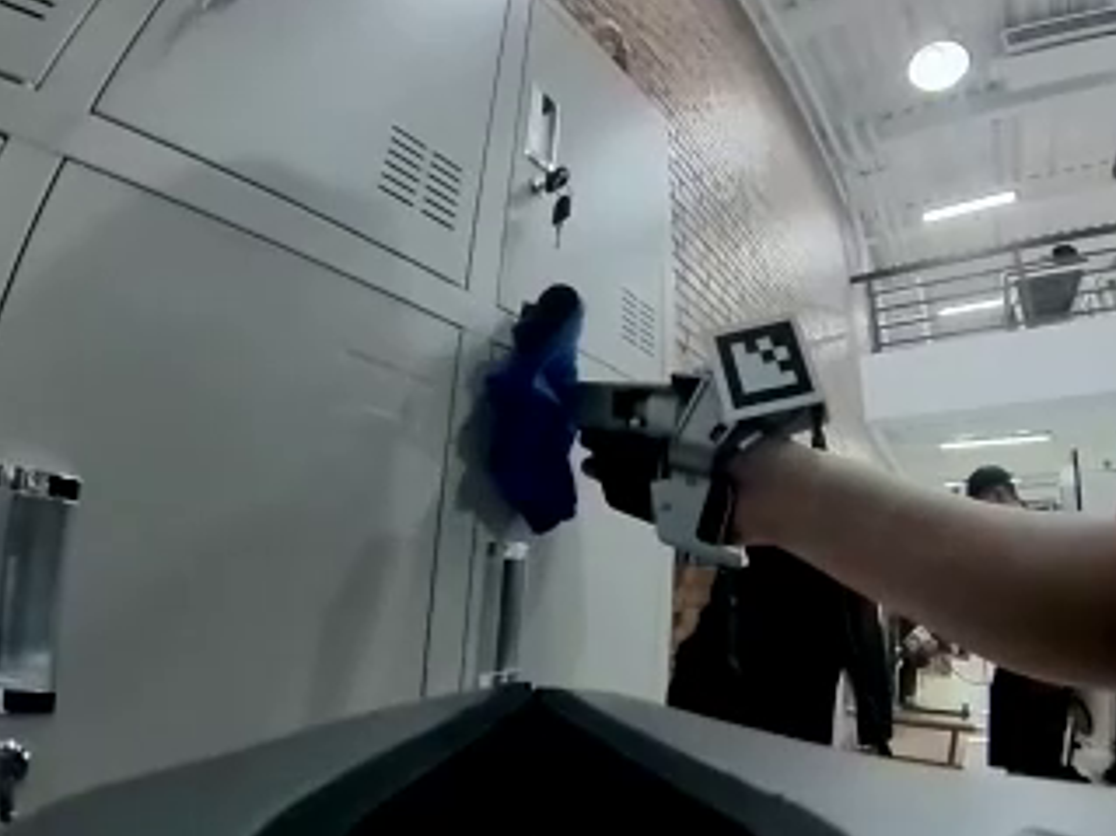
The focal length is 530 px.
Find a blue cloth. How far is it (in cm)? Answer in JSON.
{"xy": [537, 386], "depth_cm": 36.9}
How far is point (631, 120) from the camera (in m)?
0.630
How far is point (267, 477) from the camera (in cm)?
25.9
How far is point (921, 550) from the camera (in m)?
0.270
